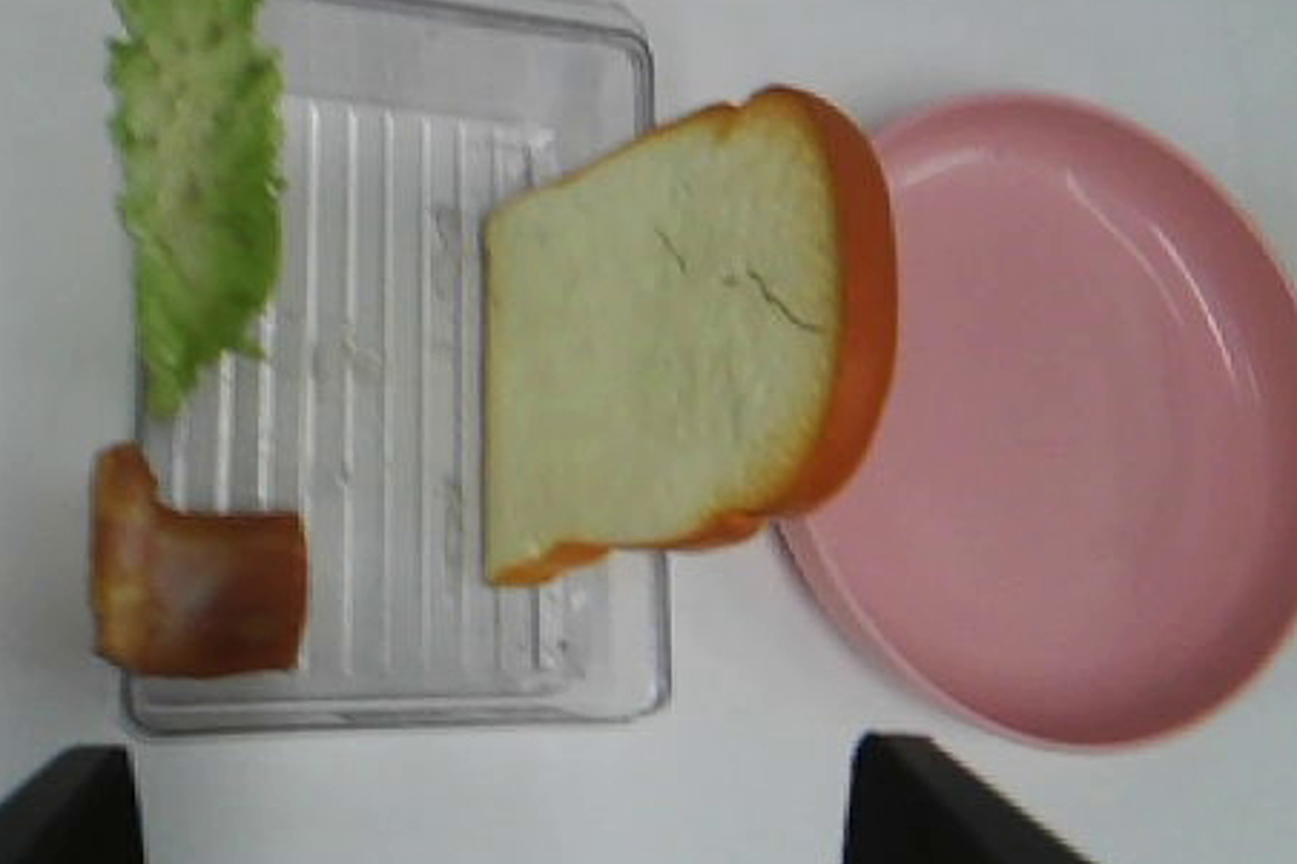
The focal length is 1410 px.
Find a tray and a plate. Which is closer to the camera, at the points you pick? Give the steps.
Tray: at (440, 99), depth ≈ 41.1 cm
Plate: at (1077, 538), depth ≈ 45.8 cm
Compare the depths: 41.1 < 45.8
Closer: tray
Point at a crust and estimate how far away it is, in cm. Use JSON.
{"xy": [822, 466], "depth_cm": 28.6}
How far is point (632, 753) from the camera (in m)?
0.40
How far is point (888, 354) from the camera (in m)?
0.29
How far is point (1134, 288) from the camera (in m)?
0.48
